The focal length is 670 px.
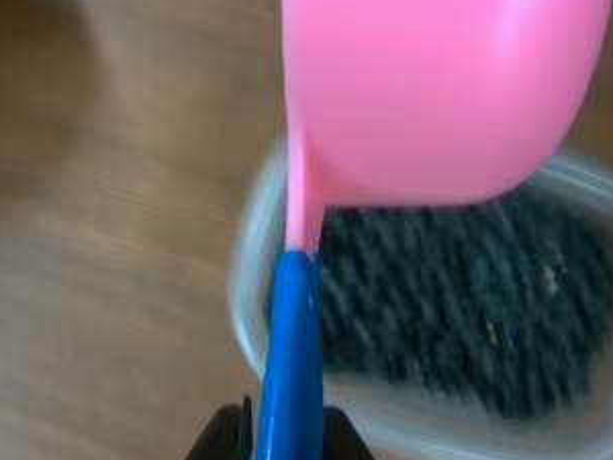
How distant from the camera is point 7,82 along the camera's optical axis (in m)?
0.309

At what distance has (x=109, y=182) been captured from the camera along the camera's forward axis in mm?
312

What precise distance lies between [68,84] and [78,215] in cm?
6.3

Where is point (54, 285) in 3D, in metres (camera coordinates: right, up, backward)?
(-0.120, -0.026, -0.313)

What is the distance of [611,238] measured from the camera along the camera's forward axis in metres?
0.267

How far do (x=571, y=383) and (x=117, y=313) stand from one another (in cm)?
20.1

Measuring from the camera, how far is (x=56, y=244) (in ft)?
1.024

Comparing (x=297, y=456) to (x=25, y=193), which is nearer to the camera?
(x=297, y=456)

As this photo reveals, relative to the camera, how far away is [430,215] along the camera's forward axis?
0.902 ft

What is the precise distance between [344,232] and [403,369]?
6.2 cm

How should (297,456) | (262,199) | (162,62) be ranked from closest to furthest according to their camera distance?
(297,456) → (262,199) → (162,62)

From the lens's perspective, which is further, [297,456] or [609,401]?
[609,401]

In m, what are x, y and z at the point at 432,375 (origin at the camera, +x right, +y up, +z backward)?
(0.052, -0.060, -0.280)

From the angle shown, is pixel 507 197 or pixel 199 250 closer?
pixel 507 197

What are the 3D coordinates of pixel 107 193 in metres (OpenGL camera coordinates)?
(-0.095, 0.018, -0.312)

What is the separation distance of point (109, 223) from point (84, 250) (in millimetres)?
17

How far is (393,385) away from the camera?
0.280 metres

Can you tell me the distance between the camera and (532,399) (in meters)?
0.275

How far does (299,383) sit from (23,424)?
0.285 meters

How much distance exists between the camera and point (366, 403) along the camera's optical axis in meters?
0.269

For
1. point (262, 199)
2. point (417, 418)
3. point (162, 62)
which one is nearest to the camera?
point (262, 199)

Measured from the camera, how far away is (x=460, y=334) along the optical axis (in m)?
0.279

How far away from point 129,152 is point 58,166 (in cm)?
3.5
